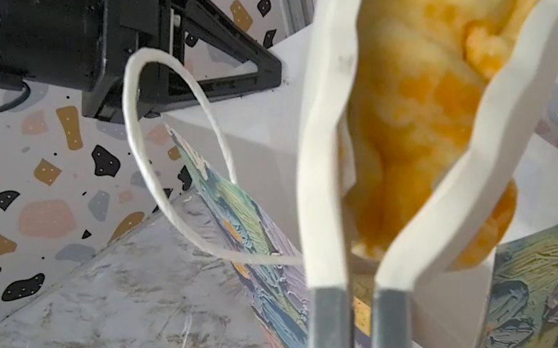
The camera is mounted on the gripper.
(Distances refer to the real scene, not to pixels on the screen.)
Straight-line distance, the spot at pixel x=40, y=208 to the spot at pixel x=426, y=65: 61.1 centimetres.
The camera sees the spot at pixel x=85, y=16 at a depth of 24.4 centimetres.
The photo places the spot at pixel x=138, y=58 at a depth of 22.1 centimetres.
